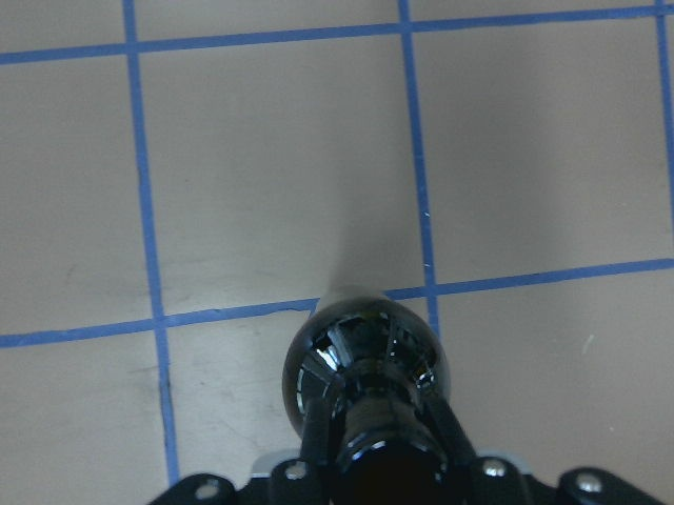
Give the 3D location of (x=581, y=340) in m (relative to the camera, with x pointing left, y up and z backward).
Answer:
(-0.223, -0.082, -0.452)

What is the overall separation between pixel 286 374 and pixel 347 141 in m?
0.274

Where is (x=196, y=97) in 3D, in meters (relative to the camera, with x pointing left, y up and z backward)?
(0.127, 0.135, -0.426)

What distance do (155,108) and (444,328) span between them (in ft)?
1.056

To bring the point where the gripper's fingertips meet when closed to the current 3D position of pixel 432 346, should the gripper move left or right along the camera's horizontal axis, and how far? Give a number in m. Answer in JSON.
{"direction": "right", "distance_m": 0.027}

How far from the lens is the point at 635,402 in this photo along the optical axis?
0.455 m

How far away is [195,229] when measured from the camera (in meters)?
0.426

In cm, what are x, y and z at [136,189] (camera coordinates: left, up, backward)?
(17.8, 5.4, -42.2)

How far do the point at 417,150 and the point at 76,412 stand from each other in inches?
14.82

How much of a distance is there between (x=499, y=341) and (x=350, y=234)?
169 millimetres

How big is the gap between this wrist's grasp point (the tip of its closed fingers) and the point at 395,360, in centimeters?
3.8

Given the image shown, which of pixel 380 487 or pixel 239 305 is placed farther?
pixel 239 305

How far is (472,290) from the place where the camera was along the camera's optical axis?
0.444 metres

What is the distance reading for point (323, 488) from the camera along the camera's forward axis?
0.388ft

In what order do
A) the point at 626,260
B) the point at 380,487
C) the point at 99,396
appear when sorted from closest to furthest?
the point at 380,487, the point at 99,396, the point at 626,260

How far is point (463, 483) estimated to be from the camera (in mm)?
113

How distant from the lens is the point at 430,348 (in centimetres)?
20.8

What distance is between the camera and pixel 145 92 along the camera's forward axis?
42.3 cm

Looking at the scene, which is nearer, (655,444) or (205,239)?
(205,239)

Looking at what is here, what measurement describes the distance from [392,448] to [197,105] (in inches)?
14.92

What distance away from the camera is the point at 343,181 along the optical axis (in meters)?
0.435

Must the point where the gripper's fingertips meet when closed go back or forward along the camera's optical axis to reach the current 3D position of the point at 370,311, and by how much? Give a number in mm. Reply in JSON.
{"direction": "forward", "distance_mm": 49}

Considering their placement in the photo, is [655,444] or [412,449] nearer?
[412,449]

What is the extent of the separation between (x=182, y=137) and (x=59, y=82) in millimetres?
114

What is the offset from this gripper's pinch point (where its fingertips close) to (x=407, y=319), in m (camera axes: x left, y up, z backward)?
(-0.017, 0.029, -0.051)

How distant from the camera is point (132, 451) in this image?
422mm

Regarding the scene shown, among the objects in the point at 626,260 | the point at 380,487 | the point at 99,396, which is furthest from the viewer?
the point at 626,260
